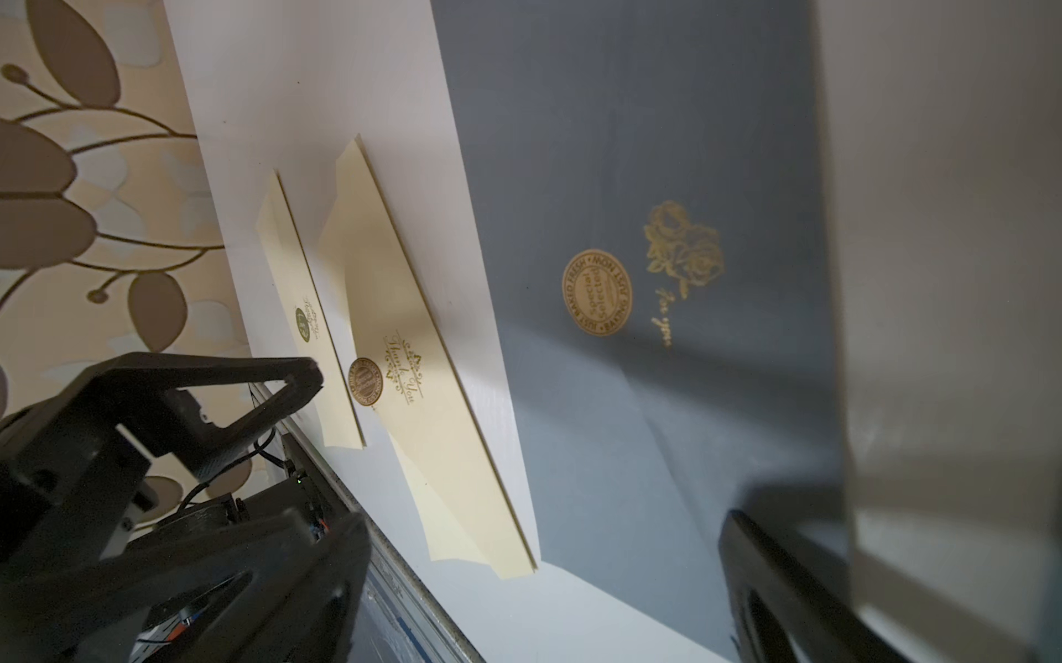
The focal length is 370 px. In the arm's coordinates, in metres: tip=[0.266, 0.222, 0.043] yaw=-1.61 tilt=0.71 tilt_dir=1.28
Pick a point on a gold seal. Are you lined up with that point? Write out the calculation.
Gold seal: pixel (595, 284)
Going straight down, the gripper lands at: (621, 456)
Offset right in the image ≈ -0.012 m
Offset up in the image ≈ 0.054 m
Image right, in the arm's axes = (cos(yaw), sin(yaw)) = (cos(-1.61), sin(-1.61)) = (-0.039, -0.999)
Image up, in the arm's axes = (-sin(yaw), cos(yaw)) = (0.999, -0.039)
Move = offset right × image right + offset up × image up = -0.012 × (-0.039, -0.999) + 0.054 × (0.999, -0.039) = (0.054, 0.010) m
Target = tip + move = (0.266, 0.222) + (0.054, 0.010) = (0.320, 0.232) m
Distance to move = √(0.054² + 0.010²) = 0.055 m
Lined up (within 0.02 m)? 0.055 ≥ 0.02, so no
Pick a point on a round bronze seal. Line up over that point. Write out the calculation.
Round bronze seal: pixel (366, 380)
Going straight down, the gripper lands at: (621, 456)
Offset right in the image ≈ -0.198 m
Offset up in the image ≈ -0.037 m, ignoring height (the point only appears above the landing spot because of the viewpoint)
Image right, in the arm's axes = (cos(yaw), sin(yaw)) = (cos(-1.61), sin(-1.61)) = (-0.039, -0.999)
Image up, in the arm's axes = (-sin(yaw), cos(yaw)) = (0.999, -0.039)
Move = offset right × image right + offset up × image up = -0.198 × (-0.039, -0.999) + (-0.037) × (0.999, -0.039) = (-0.029, 0.199) m
Target = tip + move = (0.266, 0.222) + (-0.029, 0.199) = (0.237, 0.421) m
Distance to move = √((-0.029)² + 0.199²) = 0.201 m
Lined up already (within 0.02 m)? 0.201 ≥ 0.02, so no
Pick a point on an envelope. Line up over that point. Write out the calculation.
Envelope: pixel (470, 523)
Going straight down, the gripper lands at: (621, 456)
Offset right in the image ≈ -0.090 m
Offset up in the image ≈ -0.086 m
Image right, in the arm's axes = (cos(yaw), sin(yaw)) = (cos(-1.61), sin(-1.61)) = (-0.039, -0.999)
Image up, in the arm's axes = (-sin(yaw), cos(yaw)) = (0.999, -0.039)
Move = offset right × image right + offset up × image up = -0.090 × (-0.039, -0.999) + (-0.086) × (0.999, -0.039) = (-0.082, 0.093) m
Target = tip + move = (0.266, 0.222) + (-0.082, 0.093) = (0.184, 0.315) m
Distance to move = √((-0.082)² + 0.093²) = 0.124 m
Lined up already (within 0.02 m)? 0.124 ≥ 0.02, so no
